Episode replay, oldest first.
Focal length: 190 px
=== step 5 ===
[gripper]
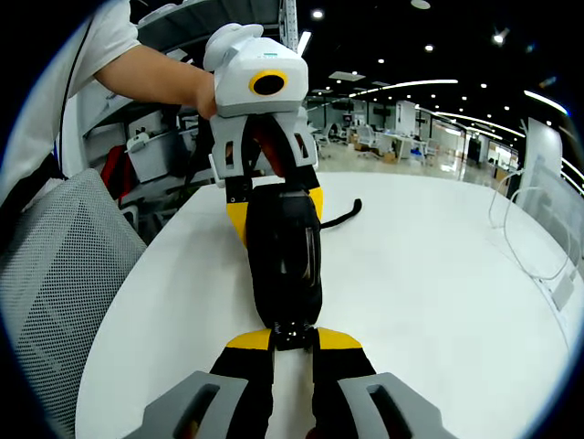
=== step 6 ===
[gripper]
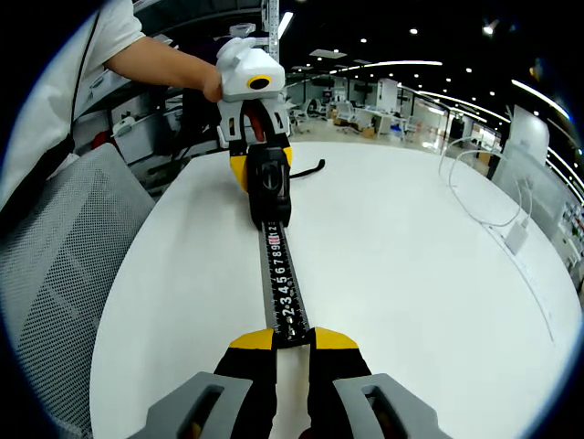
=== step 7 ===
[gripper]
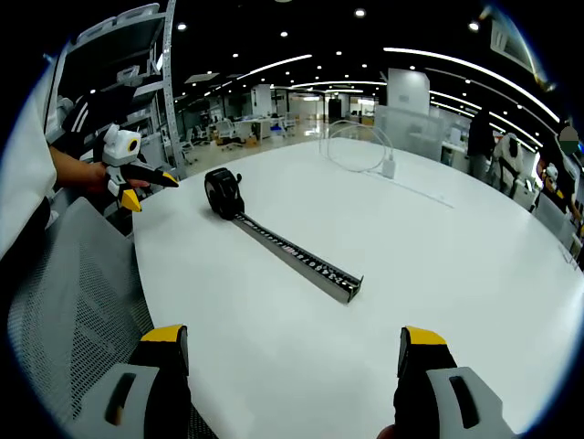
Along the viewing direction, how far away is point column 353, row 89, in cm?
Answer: Approx. 456.4 cm
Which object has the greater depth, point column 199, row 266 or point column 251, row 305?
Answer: Point column 199, row 266
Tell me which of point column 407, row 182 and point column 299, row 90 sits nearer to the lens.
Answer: Point column 407, row 182
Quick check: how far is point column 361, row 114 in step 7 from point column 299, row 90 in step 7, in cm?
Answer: Approx. 200.5 cm
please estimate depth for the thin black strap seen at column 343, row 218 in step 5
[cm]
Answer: Approx. 24.6 cm
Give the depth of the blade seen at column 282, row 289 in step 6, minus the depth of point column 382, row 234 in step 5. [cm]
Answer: -8.2 cm
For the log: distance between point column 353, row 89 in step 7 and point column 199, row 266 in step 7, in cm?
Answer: Approx. 650.6 cm
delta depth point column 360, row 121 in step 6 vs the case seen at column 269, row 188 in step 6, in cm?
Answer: Approx. 339.3 cm
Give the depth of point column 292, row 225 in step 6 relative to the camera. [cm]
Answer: Approx. 22.3 cm
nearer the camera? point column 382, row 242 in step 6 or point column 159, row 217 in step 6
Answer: Point column 382, row 242 in step 6
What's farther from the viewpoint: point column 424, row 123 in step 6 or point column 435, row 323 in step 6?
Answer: Point column 424, row 123 in step 6
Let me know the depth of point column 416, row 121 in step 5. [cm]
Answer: Approx. 397.3 cm
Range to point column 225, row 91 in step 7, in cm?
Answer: Approx. 444.6 cm
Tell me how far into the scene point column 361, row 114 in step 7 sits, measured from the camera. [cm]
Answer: Approx. 476.5 cm
